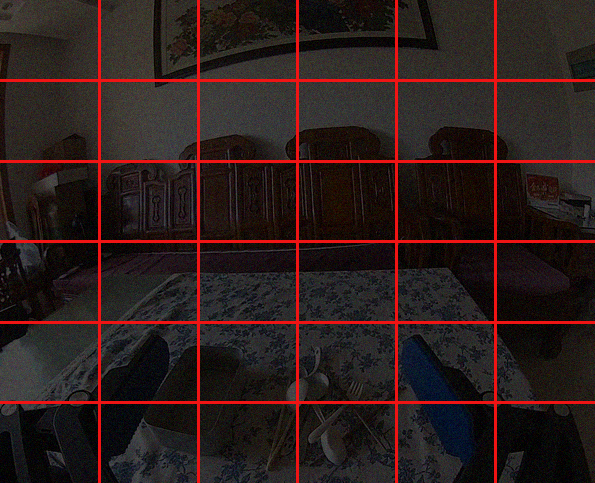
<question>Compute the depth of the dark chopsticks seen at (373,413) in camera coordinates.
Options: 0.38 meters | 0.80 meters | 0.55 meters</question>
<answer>0.38 meters</answer>
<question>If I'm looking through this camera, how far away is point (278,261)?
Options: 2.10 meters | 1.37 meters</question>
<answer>1.37 meters</answer>
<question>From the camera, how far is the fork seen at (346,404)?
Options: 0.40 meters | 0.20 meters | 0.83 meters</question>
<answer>0.40 meters</answer>
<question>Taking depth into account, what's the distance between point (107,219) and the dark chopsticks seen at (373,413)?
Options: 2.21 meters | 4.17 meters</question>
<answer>2.21 meters</answer>
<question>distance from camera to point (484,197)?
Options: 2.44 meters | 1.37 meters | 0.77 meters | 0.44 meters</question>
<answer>1.37 meters</answer>
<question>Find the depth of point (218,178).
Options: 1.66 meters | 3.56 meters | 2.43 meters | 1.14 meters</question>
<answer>1.66 meters</answer>
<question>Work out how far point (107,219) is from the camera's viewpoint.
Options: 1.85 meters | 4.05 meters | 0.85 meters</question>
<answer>1.85 meters</answer>
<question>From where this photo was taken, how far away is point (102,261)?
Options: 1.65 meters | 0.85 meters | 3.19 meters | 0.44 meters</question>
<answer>1.65 meters</answer>
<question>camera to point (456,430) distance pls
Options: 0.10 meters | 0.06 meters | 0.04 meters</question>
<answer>0.06 meters</answer>
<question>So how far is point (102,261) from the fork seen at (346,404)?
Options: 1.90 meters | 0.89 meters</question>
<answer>1.90 meters</answer>
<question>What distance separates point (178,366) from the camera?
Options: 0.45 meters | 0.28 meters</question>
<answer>0.45 meters</answer>
